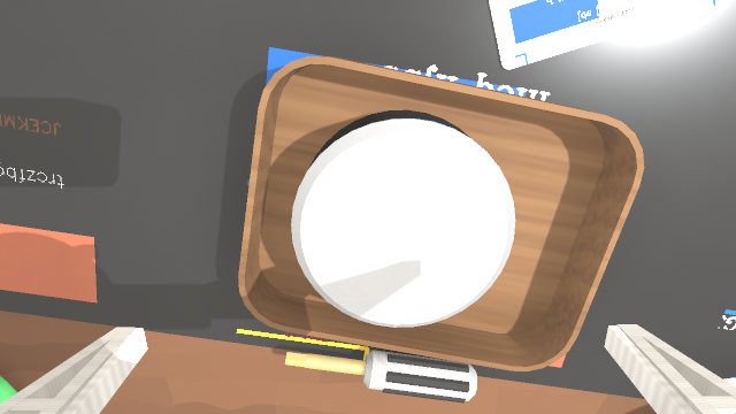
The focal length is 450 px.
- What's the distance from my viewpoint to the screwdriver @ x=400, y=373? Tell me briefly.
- Depth: 211 millimetres.
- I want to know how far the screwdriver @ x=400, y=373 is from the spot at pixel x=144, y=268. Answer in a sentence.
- The distance is about 132 millimetres.
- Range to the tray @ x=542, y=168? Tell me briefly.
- Roughly 193 millimetres from the viewpoint.
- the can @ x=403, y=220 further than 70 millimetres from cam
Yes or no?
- yes
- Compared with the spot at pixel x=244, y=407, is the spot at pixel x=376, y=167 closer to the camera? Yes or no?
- yes
